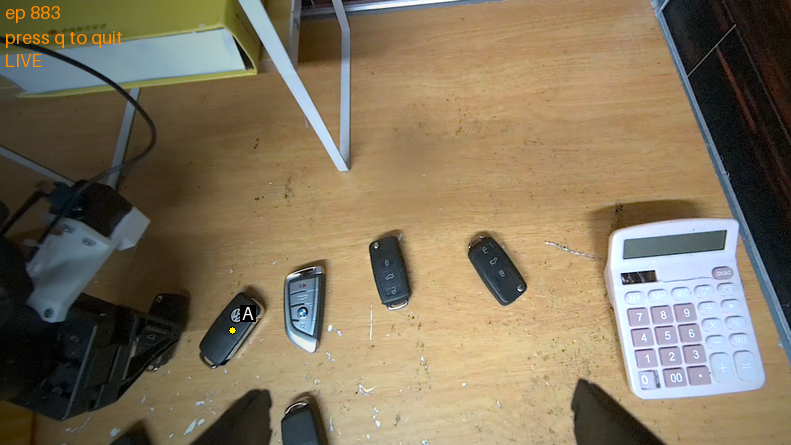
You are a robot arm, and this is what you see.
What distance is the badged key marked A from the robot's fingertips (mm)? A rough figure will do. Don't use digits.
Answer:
two hundred eighty-nine millimetres
